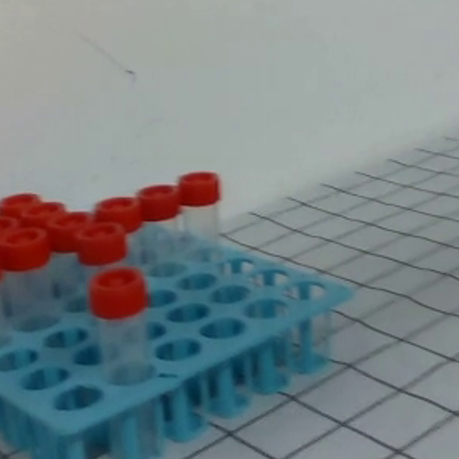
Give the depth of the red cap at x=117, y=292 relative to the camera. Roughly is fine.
19in
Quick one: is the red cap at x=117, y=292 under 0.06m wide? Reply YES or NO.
YES
